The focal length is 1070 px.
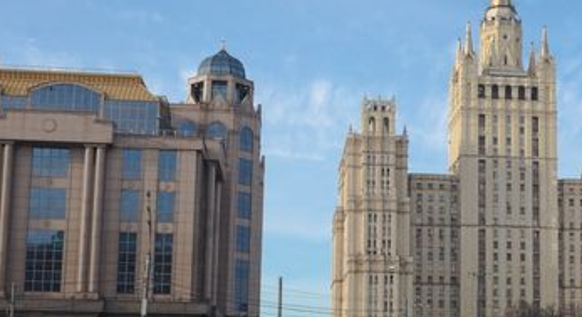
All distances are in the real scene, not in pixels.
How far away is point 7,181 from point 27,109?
17.9 ft

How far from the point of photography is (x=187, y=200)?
7895cm

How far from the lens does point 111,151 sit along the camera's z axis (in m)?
79.2

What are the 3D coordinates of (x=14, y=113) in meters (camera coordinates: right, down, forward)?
(-19.80, -3.24, 78.38)

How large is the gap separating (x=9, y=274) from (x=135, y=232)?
29.9ft

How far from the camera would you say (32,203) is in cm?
7823

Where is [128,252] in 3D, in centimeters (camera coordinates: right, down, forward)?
(-1164, 675, 7774)

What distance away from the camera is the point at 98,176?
77372 millimetres

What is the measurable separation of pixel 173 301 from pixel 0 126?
17.5 meters

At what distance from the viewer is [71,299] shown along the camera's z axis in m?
75.6

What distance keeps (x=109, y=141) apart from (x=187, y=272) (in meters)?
10.9

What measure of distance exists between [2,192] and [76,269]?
7.51 metres

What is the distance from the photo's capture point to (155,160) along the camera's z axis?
7958cm

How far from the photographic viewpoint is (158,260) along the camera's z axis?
7804 cm

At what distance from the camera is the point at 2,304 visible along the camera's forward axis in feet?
246

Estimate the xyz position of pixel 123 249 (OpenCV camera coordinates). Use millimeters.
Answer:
(-12006, 6510, 77834)

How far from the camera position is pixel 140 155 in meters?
79.7

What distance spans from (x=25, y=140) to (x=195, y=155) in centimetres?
1204
